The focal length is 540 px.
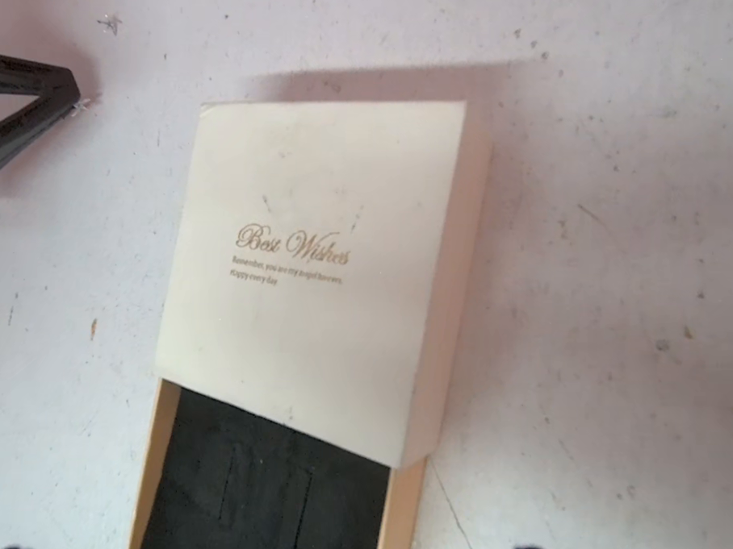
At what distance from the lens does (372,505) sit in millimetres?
168

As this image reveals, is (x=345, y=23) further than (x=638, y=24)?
Yes

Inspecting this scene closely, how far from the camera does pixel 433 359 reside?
160 millimetres

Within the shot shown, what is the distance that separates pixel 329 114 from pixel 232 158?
0.04 m

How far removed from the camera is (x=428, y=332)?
0.15m

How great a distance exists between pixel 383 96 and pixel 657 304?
0.345 feet

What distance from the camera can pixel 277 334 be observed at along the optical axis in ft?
0.55

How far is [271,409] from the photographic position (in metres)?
0.17

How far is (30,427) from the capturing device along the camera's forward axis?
254mm

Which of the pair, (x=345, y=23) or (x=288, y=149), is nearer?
(x=288, y=149)

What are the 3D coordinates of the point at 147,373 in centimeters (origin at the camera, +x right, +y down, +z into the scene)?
(-9.8, 4.1, 22.8)

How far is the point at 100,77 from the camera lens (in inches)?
10.18

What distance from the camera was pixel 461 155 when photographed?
0.16 m

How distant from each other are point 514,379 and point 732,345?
53mm

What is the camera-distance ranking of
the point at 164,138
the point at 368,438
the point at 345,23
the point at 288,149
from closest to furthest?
1. the point at 368,438
2. the point at 288,149
3. the point at 345,23
4. the point at 164,138

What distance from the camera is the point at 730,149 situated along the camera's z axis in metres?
0.16

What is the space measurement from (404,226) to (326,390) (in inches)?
1.94

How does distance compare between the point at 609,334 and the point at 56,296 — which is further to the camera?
the point at 56,296

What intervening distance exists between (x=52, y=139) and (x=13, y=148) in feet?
0.14

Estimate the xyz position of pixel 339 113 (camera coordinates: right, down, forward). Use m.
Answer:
(-0.010, -0.046, 0.167)

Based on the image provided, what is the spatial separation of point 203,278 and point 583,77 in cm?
13.2

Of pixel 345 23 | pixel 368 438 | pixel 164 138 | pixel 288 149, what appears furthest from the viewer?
pixel 164 138

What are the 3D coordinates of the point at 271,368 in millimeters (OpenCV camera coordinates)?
(-31, 27, 167)
